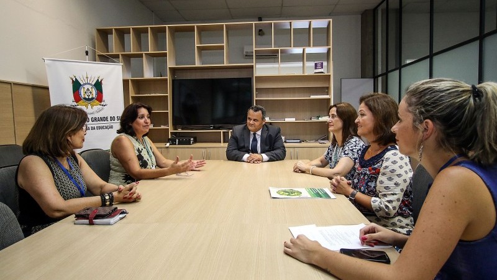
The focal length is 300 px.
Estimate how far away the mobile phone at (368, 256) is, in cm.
101.5
